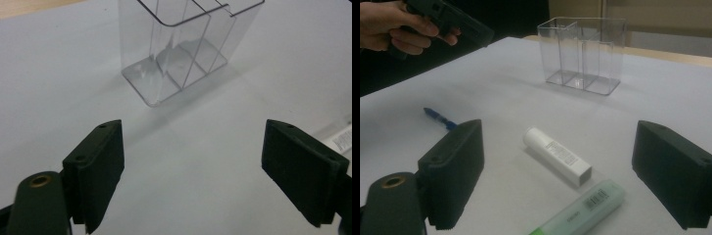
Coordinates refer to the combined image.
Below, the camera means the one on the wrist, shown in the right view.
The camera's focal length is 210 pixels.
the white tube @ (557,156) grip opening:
22mm.
